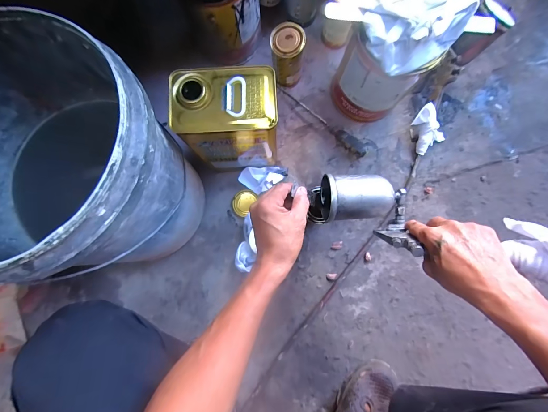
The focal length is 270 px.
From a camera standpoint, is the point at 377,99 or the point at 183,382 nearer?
the point at 183,382

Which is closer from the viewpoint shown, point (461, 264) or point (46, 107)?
point (461, 264)

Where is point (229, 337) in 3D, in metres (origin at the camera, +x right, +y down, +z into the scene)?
(-0.053, 0.157, 0.319)

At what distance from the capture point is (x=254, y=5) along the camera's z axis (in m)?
0.545

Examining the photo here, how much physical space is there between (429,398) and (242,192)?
0.539 meters

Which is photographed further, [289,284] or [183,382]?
[289,284]

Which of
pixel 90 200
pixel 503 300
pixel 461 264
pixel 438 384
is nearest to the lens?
pixel 90 200

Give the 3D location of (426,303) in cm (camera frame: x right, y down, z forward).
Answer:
(35.7, 22.7, 62.2)

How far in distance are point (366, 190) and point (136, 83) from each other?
1.146 ft

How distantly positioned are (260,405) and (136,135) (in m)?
0.635

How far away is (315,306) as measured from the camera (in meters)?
0.620

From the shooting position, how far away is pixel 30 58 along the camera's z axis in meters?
0.367

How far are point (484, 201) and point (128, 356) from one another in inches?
30.81

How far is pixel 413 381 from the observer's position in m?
0.616

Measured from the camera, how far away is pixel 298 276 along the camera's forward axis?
62.1 cm

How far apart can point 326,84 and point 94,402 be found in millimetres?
719

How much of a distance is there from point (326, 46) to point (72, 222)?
2.155ft

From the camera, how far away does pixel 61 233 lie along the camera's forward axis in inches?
10.04

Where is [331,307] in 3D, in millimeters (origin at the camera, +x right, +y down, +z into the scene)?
(136, 239, 625)

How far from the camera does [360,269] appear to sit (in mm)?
631

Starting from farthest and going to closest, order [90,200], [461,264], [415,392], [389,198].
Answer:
[415,392] → [389,198] → [461,264] → [90,200]

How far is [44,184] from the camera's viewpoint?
1.614 feet

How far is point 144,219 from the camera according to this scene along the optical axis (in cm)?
37.5
